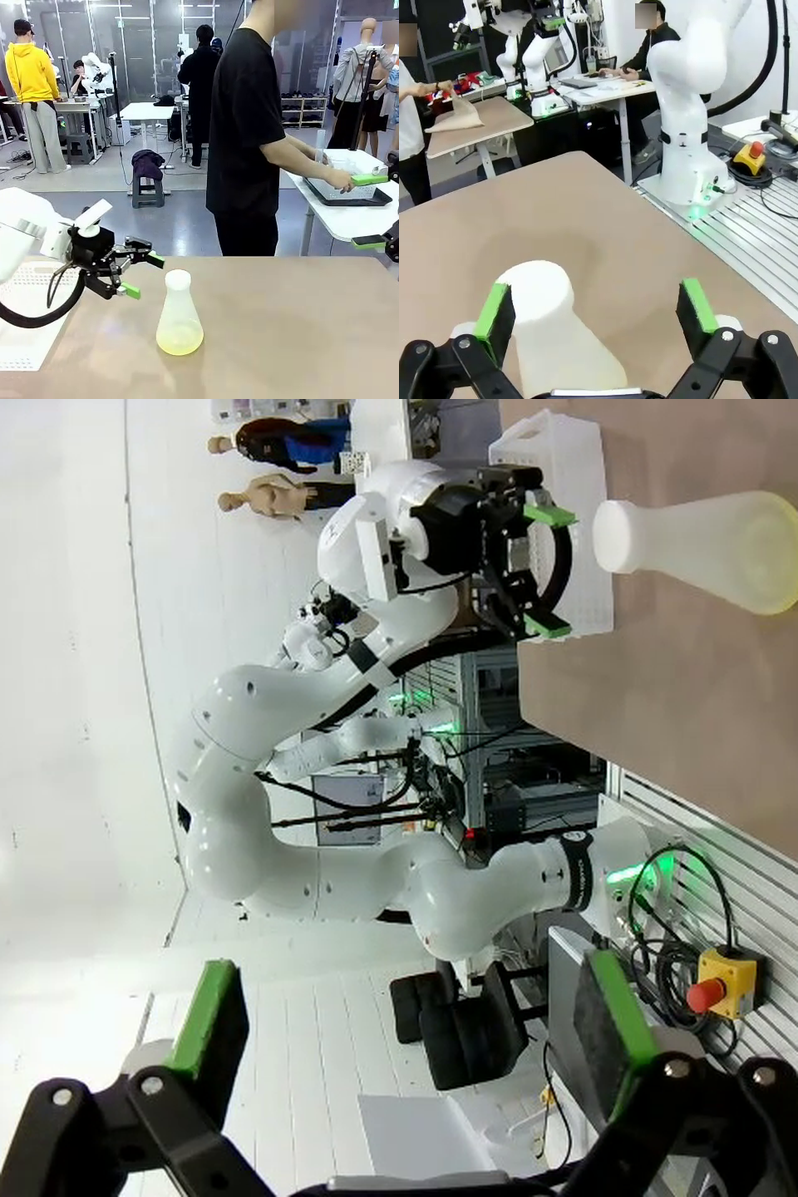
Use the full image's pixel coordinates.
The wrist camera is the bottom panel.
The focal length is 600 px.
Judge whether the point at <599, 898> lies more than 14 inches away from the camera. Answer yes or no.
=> yes
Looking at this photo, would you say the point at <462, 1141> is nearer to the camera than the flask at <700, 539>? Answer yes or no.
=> no
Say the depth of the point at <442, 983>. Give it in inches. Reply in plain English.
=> From the lens, the point at <442, 983> is about 117 inches away.
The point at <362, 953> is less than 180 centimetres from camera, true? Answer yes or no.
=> no
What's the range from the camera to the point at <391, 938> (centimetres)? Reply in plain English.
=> The camera sees the point at <391, 938> at a depth of 376 centimetres.
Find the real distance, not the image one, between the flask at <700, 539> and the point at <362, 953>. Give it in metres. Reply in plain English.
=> A straight line from the flask at <700, 539> to the point at <362, 953> would be 3.48 metres long.
